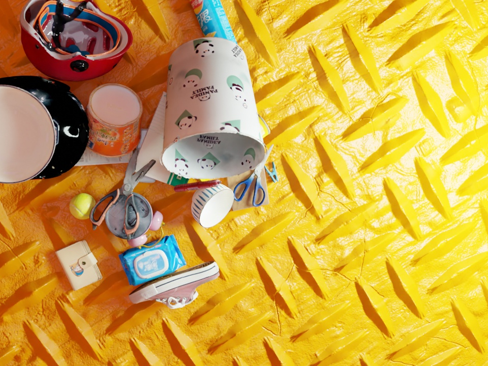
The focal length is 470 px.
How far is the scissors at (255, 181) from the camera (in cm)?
118.6
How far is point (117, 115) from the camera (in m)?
1.024
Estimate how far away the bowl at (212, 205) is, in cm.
116.9
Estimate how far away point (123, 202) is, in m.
1.121
